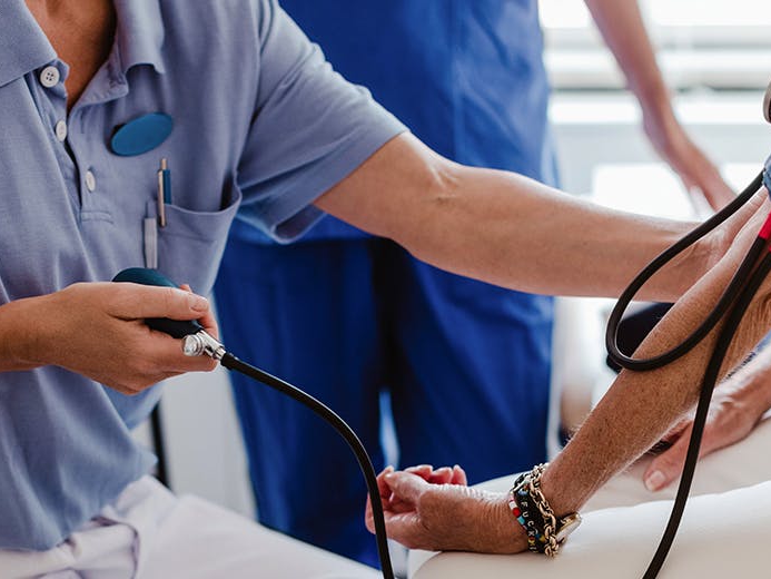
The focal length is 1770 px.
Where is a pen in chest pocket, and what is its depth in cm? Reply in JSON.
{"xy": [160, 217], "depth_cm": 138.5}
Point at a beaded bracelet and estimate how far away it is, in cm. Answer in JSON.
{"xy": [540, 514], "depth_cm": 120.1}
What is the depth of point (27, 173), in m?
1.265
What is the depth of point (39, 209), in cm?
127.6
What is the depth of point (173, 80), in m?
1.391
